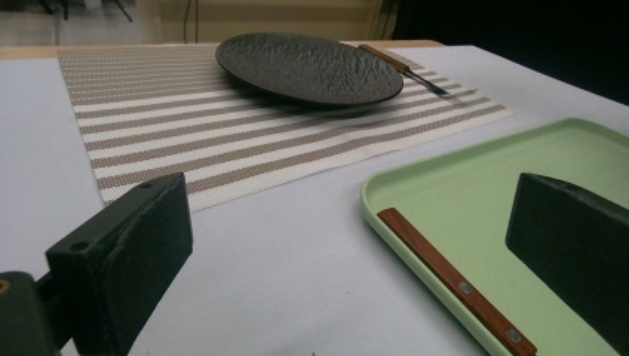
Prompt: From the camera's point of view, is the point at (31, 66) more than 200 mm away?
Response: Yes

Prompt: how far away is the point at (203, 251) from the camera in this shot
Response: 16.9 cm from the camera.

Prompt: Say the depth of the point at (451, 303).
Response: It's about 15.2 cm away.

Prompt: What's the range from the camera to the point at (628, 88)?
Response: I'd estimate 88.7 cm.

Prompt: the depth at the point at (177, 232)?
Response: Looks like 8.0 cm.

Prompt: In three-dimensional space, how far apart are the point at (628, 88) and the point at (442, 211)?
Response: ~105.9 cm

